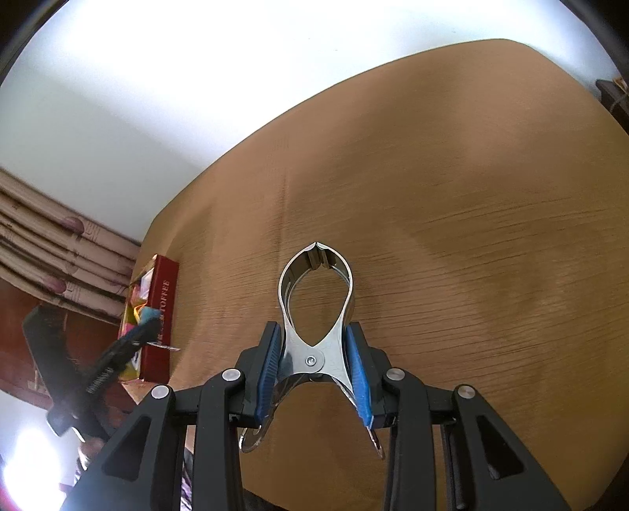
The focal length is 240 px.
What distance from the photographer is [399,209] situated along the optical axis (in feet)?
0.64

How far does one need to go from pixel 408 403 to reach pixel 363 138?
0.899ft

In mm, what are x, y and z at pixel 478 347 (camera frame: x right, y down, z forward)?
(105, 51, 122)

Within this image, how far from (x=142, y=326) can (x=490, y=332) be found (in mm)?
328

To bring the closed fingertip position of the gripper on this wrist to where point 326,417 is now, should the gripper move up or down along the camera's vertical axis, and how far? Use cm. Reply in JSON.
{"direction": "down", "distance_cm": 7.9}

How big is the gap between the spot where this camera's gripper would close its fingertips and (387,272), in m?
0.08

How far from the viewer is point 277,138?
14.86 inches

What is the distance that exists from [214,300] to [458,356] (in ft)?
0.94

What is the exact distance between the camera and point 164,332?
1.114 feet

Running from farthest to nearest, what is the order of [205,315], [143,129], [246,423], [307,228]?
[143,129], [205,315], [307,228], [246,423]

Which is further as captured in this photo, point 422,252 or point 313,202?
point 313,202

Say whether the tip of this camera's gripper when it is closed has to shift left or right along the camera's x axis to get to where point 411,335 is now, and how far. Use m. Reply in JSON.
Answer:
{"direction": "right", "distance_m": 0.067}

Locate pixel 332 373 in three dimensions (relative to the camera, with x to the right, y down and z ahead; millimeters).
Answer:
(8, 45, 96)

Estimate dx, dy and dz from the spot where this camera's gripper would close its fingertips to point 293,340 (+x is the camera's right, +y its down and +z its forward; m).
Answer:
(-0.010, -0.003, -0.020)

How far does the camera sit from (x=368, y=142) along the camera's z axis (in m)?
0.25

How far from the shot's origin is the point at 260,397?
0.07 meters

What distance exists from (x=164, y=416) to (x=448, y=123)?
0.989 feet

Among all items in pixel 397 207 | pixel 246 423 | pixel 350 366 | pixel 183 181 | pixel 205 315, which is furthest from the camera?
pixel 183 181

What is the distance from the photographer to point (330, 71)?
12.46 inches

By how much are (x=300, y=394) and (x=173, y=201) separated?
0.71 m

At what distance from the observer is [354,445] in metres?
0.14

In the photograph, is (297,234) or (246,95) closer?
(297,234)

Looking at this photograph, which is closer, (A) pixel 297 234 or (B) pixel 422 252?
(B) pixel 422 252

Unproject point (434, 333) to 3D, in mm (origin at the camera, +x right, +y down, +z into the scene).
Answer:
(81, 44, 143)

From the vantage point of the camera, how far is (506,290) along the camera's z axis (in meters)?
0.12

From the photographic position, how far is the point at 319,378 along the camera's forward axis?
102 mm

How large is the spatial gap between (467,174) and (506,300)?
0.11 metres
